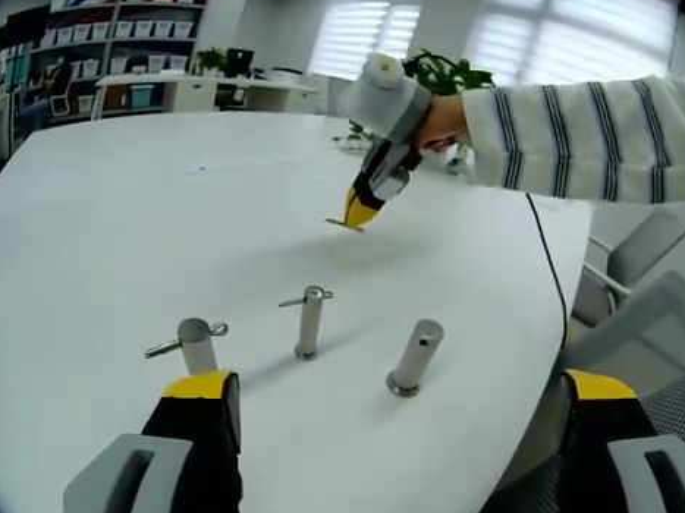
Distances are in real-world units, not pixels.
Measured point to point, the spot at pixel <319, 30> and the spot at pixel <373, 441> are 468 cm apart.
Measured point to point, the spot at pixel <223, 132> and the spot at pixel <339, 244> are 57 cm apart.
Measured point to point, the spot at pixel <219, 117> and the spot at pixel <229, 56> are 284 cm apart.
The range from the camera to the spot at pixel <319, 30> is 351 cm.
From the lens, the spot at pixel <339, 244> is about 39 cm away.
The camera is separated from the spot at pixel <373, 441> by 18 cm.
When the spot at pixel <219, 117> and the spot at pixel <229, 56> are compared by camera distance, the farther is the spot at pixel <229, 56>.
